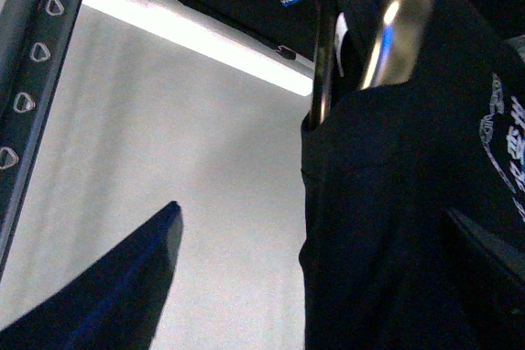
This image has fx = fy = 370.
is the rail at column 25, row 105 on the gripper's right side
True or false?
false

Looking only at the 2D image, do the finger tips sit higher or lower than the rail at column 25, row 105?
lower

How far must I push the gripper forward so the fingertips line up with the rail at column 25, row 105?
223 millimeters

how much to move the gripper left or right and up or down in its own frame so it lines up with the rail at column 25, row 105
left by 233 millimeters, down by 64 millimeters

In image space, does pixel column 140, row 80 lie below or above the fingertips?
above

